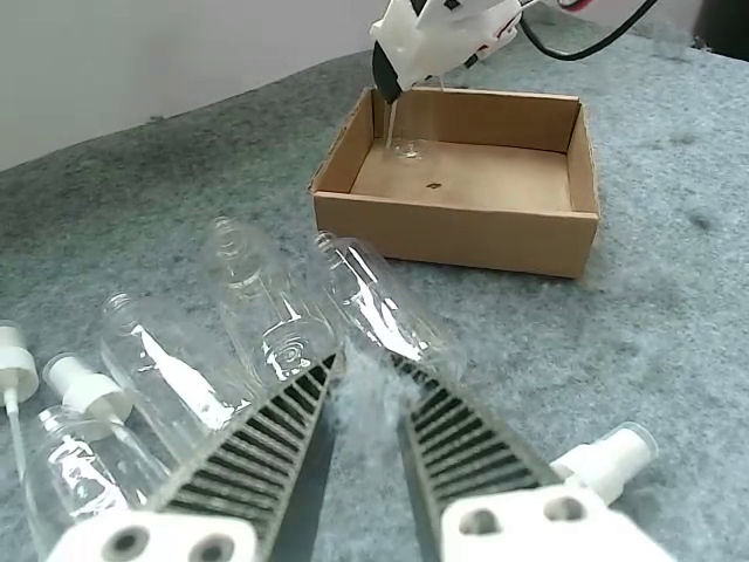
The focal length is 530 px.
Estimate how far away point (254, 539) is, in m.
0.074
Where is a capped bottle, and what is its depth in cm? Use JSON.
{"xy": [404, 143], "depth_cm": 41.0}
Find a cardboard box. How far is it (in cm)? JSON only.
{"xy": [457, 240], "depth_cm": 28.9}
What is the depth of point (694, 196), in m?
0.351
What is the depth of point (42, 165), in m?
0.401
